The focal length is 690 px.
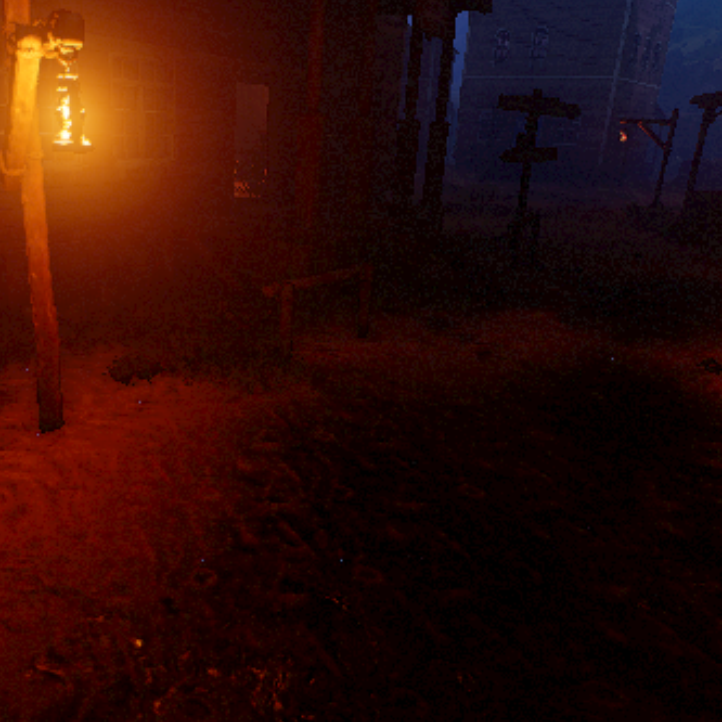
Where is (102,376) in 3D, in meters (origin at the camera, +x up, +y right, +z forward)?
(-0.16, -2.72, 7.00)

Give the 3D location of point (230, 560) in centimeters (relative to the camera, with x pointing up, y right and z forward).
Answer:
(-125, -83, 425)

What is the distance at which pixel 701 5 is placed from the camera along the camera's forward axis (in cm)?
6661

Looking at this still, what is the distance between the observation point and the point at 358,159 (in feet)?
35.5

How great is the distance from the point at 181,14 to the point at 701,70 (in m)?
56.3

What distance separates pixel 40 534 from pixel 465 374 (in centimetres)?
493

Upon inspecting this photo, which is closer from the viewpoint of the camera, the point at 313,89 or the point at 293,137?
the point at 313,89

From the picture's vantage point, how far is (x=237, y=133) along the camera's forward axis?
20.6m

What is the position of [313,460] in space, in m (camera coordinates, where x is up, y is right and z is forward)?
(-0.82, -0.42, 5.62)

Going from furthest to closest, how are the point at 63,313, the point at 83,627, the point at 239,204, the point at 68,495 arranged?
the point at 239,204 → the point at 63,313 → the point at 68,495 → the point at 83,627

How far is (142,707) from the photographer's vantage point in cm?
311

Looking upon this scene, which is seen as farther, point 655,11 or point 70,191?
point 655,11

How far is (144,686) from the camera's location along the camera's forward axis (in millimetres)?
3223

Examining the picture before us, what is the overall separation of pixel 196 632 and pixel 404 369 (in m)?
4.68

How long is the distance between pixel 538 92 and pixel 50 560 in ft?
45.2

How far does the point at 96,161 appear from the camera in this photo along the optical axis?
9.32m

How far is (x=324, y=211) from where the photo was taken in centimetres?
1298

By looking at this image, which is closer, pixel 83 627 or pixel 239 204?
pixel 83 627

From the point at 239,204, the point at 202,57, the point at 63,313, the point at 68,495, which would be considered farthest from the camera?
the point at 239,204

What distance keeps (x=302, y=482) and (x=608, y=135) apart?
1383 inches

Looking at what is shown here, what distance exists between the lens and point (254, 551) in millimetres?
4362

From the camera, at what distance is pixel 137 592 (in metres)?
3.86

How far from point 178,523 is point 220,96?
905 centimetres
